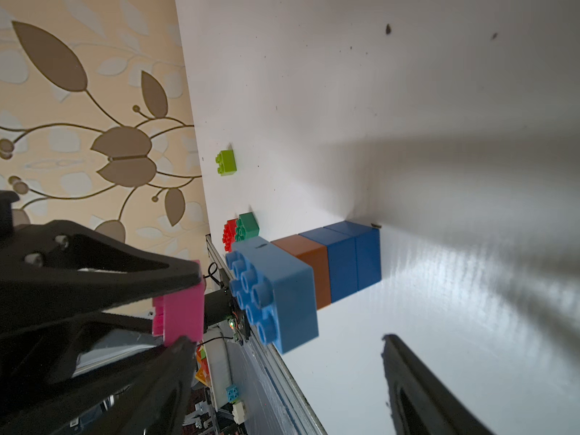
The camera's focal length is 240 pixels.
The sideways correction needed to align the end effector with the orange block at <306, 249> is 1.1 cm to the right.
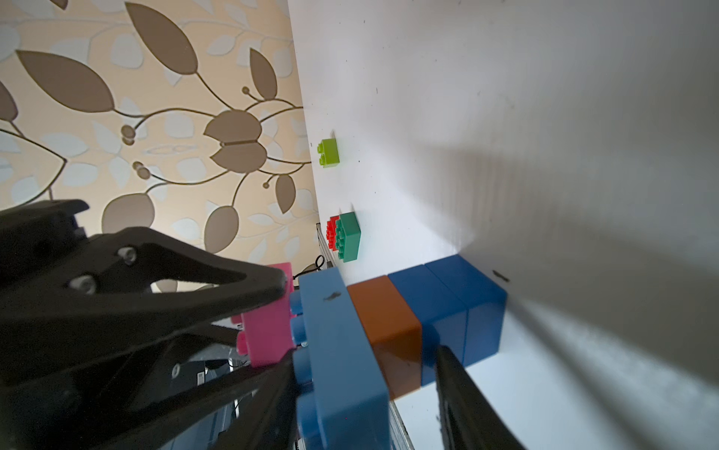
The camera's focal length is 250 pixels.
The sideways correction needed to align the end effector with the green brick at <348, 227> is 1.8 cm to the left.
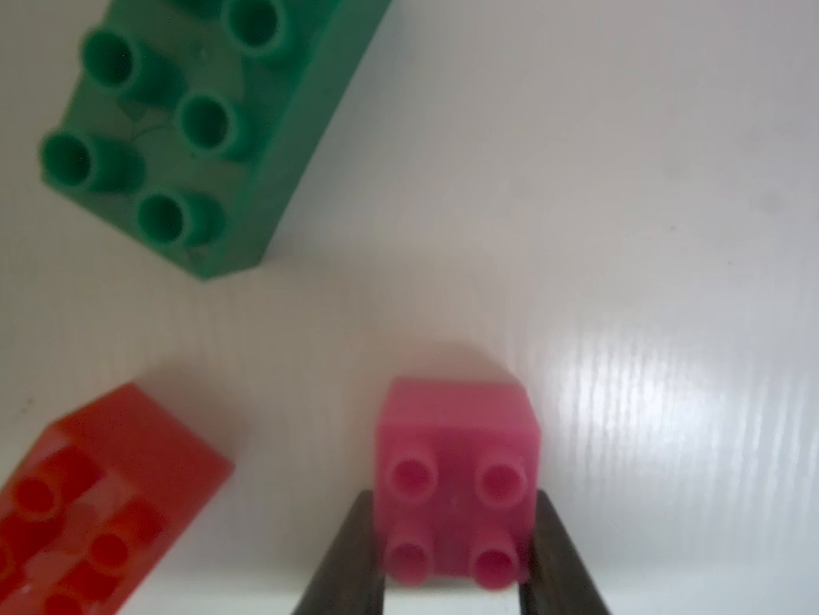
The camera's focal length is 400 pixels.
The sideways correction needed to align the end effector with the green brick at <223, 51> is 3.7 cm to the left.
